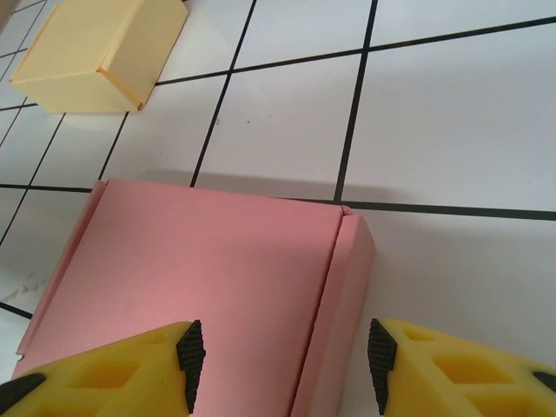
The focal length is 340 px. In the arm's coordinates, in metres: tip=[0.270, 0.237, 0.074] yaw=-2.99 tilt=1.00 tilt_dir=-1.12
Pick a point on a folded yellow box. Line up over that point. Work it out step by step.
Folded yellow box: at (100, 56)
Going straight down, the gripper lands at: (317, 346)
Offset right in the image ≈ -0.153 m
Offset up in the image ≈ 0.211 m
Image right, in the arm's axes = (cos(yaw), sin(yaw)) = (cos(-2.99), sin(-2.99)) = (-0.989, -0.151)
Image up, in the arm's axes = (-sin(yaw), cos(yaw)) = (0.151, -0.989)
Move = offset right · image right + offset up · image up = -0.153 · (-0.989, -0.151) + 0.211 · (0.151, -0.989) = (0.183, -0.186) m
New position = tip + move = (0.270, 0.237) + (0.183, -0.186) = (0.453, 0.051) m
Length of the move = √(0.183² + (-0.186)²) = 0.261 m
Lined up to begin with (within 0.02 m)? 0.261 ≥ 0.02, so no
